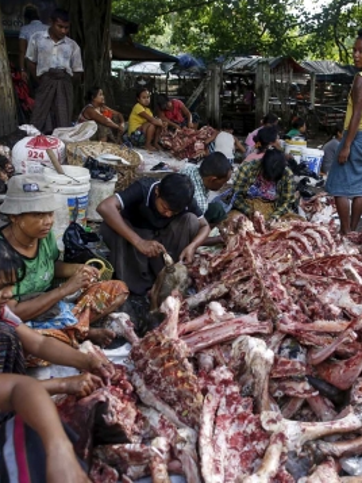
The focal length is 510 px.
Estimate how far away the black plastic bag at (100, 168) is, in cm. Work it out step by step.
Edge pixels: (84, 164), (114, 176)
Real size ≈ 38.4 cm
Apparent size = √((114 − 84)² + (176 − 164)²) = 32 px
Depth = focal length × real size ÷ apparent size = 510 × 38.4 ÷ 32 = 612.0 cm
